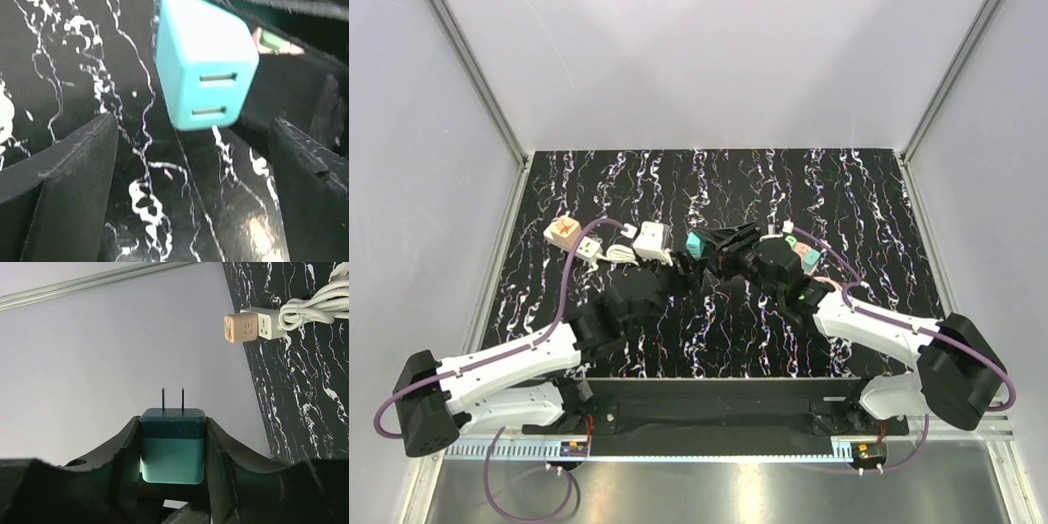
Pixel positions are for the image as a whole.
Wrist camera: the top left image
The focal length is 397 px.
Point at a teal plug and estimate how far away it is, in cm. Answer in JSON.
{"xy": [202, 62], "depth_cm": 11.8}
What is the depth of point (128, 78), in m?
0.415
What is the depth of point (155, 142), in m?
0.391
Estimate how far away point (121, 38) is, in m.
0.437
